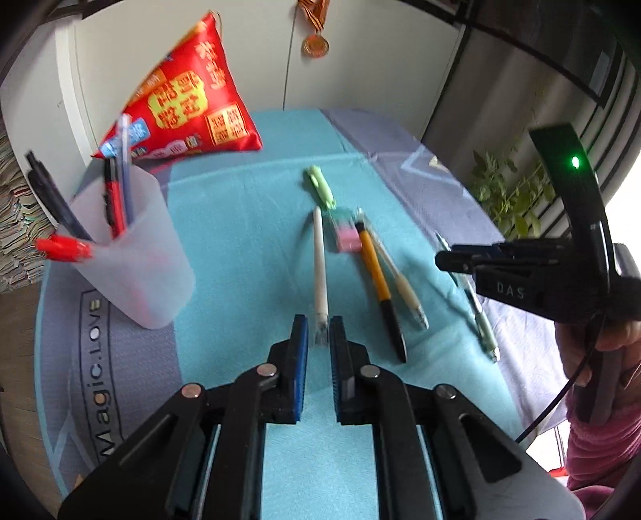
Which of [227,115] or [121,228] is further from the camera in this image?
[227,115]

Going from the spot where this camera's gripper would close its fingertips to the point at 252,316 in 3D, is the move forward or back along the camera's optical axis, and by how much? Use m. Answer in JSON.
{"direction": "forward", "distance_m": 0.043}

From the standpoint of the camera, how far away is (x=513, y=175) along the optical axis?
1.533 feet

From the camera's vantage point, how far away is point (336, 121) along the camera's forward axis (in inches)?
14.87

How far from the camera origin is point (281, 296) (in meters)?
0.187

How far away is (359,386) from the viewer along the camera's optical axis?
0.235 ft

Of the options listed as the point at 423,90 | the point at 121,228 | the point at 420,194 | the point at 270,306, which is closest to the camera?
the point at 121,228

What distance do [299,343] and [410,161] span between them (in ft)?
1.110

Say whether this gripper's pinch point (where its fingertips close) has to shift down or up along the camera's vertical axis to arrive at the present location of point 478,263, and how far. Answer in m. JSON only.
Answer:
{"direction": "up", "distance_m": 0.033}

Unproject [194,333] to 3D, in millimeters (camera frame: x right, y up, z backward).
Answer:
(-93, -53, -157)

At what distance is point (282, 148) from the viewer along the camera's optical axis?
301 mm

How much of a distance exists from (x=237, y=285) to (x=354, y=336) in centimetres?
9.9

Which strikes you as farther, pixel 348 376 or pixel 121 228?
pixel 121 228

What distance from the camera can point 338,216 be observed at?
0.762 ft

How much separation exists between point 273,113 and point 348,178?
0.213m

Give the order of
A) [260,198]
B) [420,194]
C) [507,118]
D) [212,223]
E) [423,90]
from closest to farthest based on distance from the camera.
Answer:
1. [212,223]
2. [260,198]
3. [420,194]
4. [507,118]
5. [423,90]

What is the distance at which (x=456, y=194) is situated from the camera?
31.5 centimetres

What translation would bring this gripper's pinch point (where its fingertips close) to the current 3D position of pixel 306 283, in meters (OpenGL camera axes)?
(-0.012, 0.017, -0.067)

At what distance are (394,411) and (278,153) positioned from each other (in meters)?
0.307

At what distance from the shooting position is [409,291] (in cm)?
19.9

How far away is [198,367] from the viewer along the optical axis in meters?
0.144

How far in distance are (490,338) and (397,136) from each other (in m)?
0.360

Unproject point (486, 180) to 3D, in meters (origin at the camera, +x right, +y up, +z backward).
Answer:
(0.399, 0.197, -0.476)

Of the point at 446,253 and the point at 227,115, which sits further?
the point at 227,115

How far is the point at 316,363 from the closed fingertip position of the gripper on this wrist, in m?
0.048

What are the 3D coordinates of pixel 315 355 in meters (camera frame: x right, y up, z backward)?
(-0.005, -0.067, -0.164)

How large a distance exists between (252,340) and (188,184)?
0.190 m
